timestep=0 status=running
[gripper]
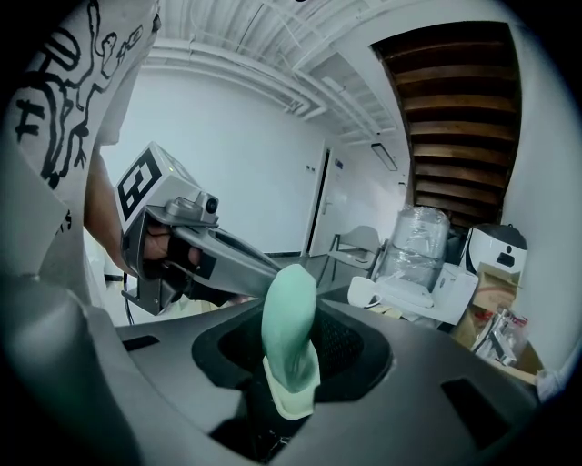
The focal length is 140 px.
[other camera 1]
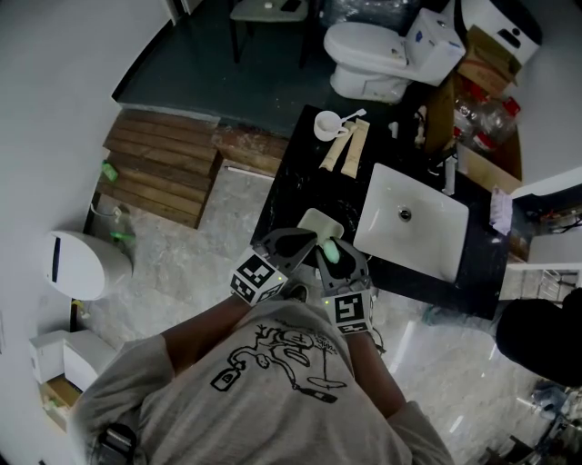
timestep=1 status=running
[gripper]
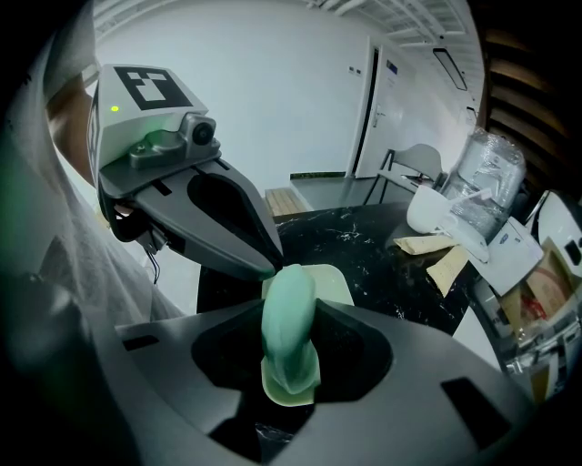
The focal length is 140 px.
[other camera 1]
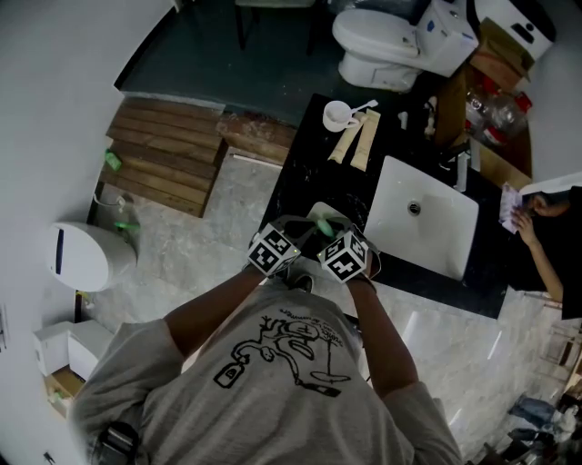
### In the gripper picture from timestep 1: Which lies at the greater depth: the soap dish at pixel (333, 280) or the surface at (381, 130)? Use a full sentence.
Of the two, the soap dish at pixel (333, 280) and the surface at (381, 130), the farther is the surface at (381, 130).

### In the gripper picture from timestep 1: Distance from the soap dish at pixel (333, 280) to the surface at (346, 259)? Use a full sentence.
Measured in 3D, the distance from the surface at (346, 259) to the soap dish at pixel (333, 280) is 0.05 meters.

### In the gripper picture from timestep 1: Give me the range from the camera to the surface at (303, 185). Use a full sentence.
The surface at (303, 185) appears at a camera distance of 1.73 meters.

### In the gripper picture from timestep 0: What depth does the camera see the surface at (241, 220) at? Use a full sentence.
In camera coordinates, the surface at (241, 220) has a depth of 1.74 meters.

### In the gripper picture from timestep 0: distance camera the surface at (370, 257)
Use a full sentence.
The distance between the camera and the surface at (370, 257) comes out to 3.19 meters.

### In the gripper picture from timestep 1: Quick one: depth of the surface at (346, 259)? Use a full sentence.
The distance from the camera to the surface at (346, 259) is 0.17 meters.

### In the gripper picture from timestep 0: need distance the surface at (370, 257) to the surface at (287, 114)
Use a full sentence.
A string stretched from the surface at (370, 257) to the surface at (287, 114) would measure 3.50 meters.

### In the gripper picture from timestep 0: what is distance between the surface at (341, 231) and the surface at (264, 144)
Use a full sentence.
The vector from the surface at (341, 231) to the surface at (264, 144) has a length of 2.24 meters.

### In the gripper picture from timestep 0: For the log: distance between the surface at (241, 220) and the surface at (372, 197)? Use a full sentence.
The distance from the surface at (241, 220) to the surface at (372, 197) is 3.25 meters.

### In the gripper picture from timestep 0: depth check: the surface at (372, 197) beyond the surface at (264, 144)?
yes

